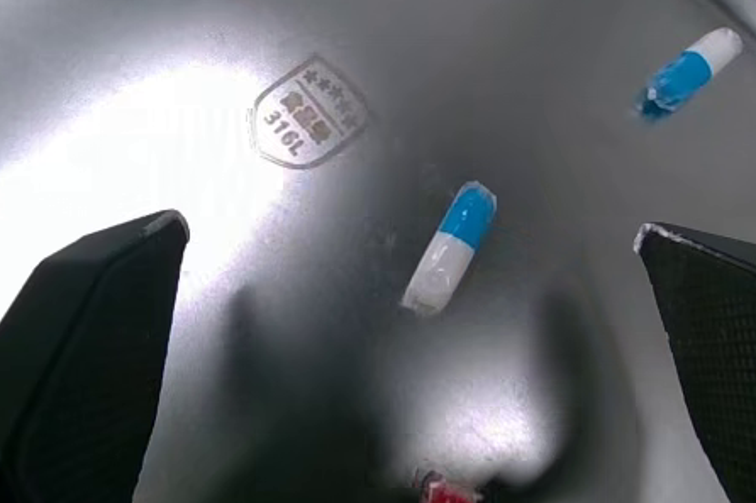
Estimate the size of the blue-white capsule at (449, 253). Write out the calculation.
Actual size ≈ 2.7 cm
Edge pixels: (418, 311), (484, 189)
Size in pixels = sqrt((484 - 418)^2 + (311 - 189)^2) = 139 px
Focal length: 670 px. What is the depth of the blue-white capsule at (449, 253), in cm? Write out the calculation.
Depth = focal length * actual size / size in pixels = 670 * 2.7 / 139 = 13.0 cm
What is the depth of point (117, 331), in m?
0.07
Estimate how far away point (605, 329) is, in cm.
12.5
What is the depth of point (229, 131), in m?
0.14
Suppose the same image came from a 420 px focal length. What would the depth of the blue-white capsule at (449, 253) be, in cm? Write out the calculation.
Depth = focal length * actual size / size in pixels = 420 * 2.7 / 139 = 8.2 cm
